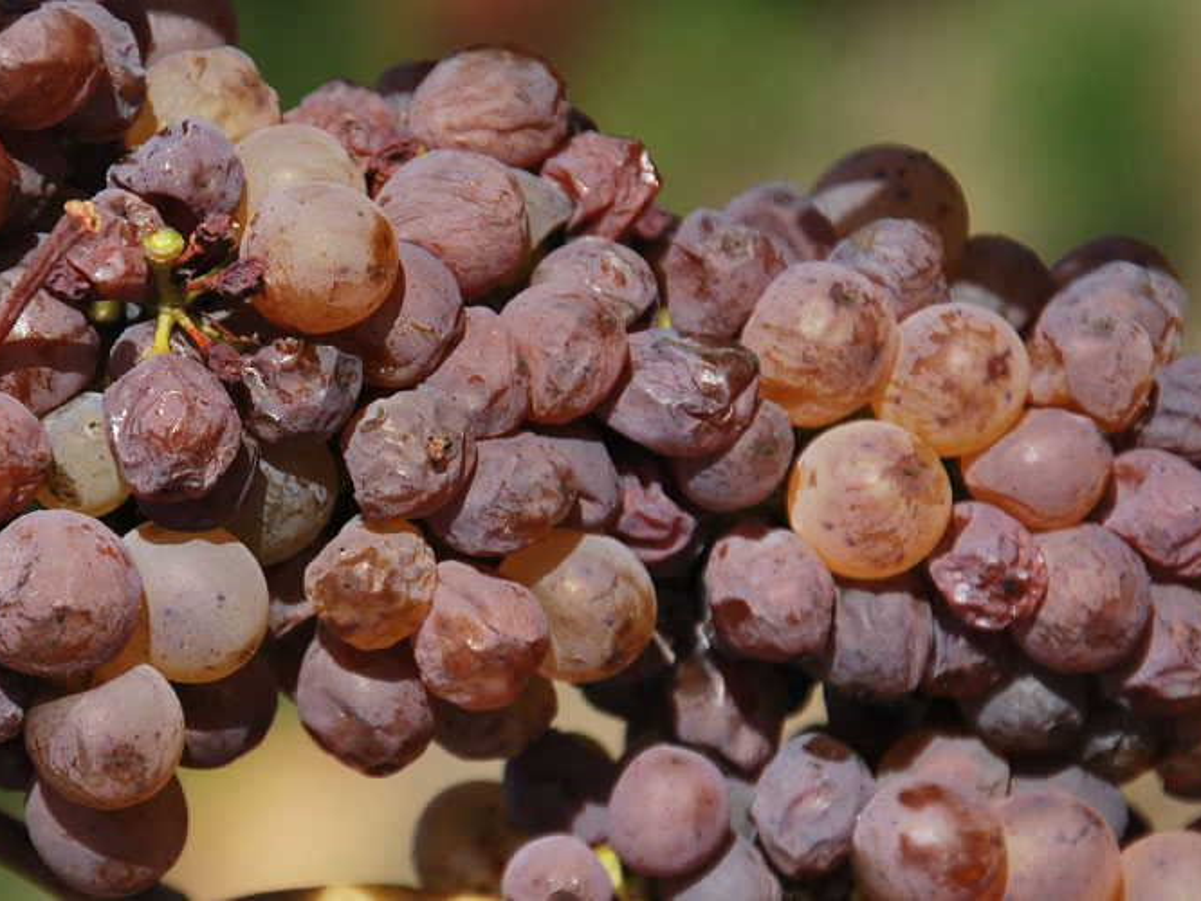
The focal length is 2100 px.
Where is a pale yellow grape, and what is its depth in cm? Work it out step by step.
Position in the image: (586, 602)
Endpoints: (552, 530), (621, 669)
Apparent size = sqrt((621 - 552)^2 + (669 - 530)^2) = 155 px
Actual size ≈ 1.4 cm
Depth = focal length * actual size / apparent size = 2100 * 1.4 / 155 = 19.0 cm
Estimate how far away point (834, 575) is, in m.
0.193
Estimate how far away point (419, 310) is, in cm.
17.5
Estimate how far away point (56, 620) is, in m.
0.162
